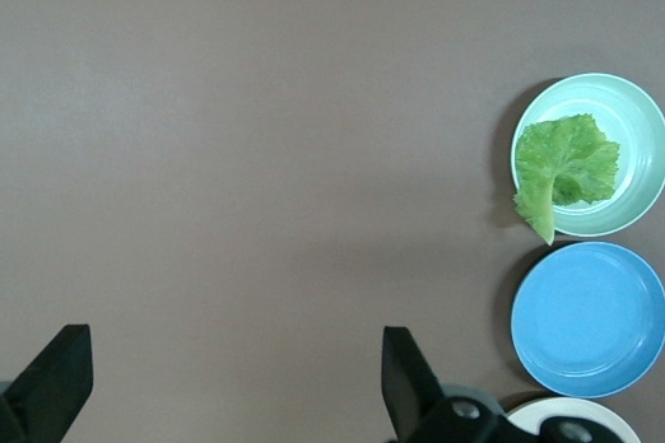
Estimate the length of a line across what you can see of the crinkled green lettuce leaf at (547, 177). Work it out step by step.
Real size ~ 14.5 cm
Opposite edges: (514, 204), (604, 133)
Apparent size = sqrt((604 - 514)**2 + (204 - 133)**2) = 115 px
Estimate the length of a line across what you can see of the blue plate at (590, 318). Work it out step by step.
Real size ~ 19.8 cm
Opposite edges: (589, 242), (589, 397)
Apparent size = 397 - 242 = 155 px
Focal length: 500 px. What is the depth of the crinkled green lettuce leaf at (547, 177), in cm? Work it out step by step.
Distance = focal length * real size / apparent size = 500 * 14.5 / 115 = 63.0 cm
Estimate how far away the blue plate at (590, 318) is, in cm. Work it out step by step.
Distance = focal length * real size / apparent size = 500 * 19.8 / 155 = 63.9 cm
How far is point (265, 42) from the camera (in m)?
0.601
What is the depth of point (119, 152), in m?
0.605
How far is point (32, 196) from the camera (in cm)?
60.5
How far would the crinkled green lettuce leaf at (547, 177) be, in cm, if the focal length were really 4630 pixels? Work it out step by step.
Distance = focal length * real size / apparent size = 4630 * 14.5 / 115 = 583.8 cm
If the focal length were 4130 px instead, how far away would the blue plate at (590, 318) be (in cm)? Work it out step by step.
Distance = focal length * real size / apparent size = 4130 * 19.8 / 155 = 527.6 cm
